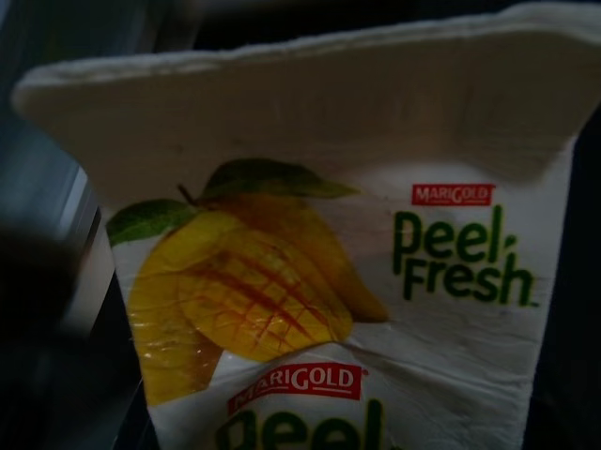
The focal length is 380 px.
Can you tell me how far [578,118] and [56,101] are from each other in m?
0.083

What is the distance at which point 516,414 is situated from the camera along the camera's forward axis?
6.1cm

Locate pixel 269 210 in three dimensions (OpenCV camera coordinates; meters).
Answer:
(-0.005, -0.001, 0.064)

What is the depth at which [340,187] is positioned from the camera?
62 millimetres

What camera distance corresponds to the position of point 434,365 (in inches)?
2.50

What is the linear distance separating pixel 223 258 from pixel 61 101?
37mm

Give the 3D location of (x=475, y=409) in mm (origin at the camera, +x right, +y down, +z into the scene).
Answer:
(30, 32, 63)

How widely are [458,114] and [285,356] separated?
1.96 inches

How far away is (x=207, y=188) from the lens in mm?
66

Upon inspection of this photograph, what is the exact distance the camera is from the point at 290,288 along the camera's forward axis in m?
0.065

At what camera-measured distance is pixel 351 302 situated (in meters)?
0.064

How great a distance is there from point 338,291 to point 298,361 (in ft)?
0.048

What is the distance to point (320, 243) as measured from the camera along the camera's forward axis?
6.3 centimetres

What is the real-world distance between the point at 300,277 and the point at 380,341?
0.058 feet

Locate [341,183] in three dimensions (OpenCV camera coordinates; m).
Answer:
(0.007, -0.006, 0.062)

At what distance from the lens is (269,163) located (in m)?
0.064

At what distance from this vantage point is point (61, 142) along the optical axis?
65mm

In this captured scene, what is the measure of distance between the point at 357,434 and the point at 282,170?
0.048 m
